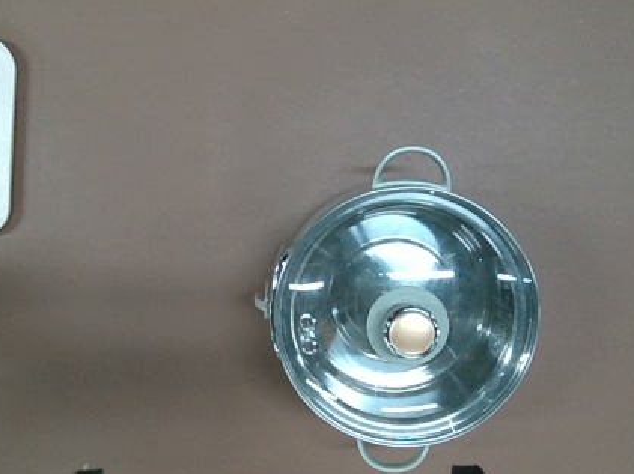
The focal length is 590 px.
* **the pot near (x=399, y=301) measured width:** 24.0 centimeters
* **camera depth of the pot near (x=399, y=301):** 49.6 centimeters
